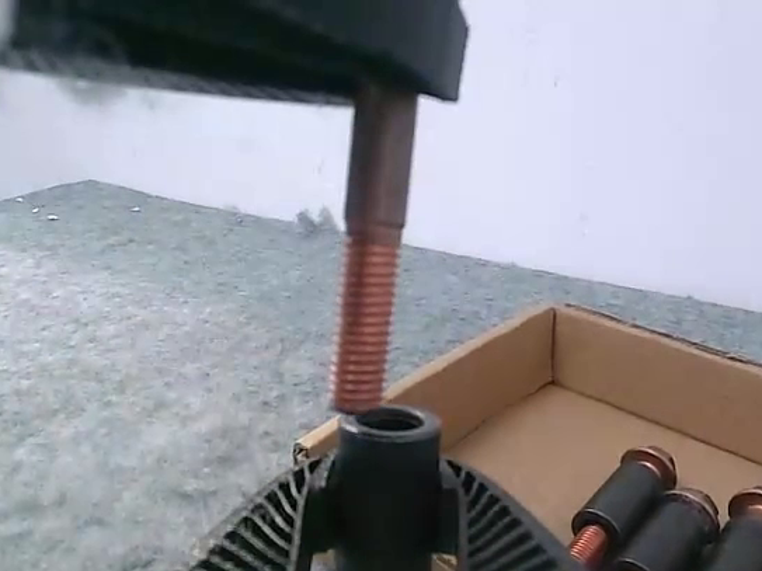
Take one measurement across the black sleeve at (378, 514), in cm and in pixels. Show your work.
Physical size ≈ 2.0 cm
Edge pixels: (334, 514), (441, 514)
Apparent size = 441 - 334 = 107 px
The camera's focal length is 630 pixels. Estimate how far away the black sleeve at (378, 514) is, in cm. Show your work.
Depth = focal length · physical size / apparent size = 630 · 2.0 / 107 = 11.8 cm
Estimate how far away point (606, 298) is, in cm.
41.5
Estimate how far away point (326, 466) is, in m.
0.12
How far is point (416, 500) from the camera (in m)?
0.11
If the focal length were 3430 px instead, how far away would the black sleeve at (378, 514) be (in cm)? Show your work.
Depth = focal length · physical size / apparent size = 3430 · 2.0 / 107 = 64.1 cm
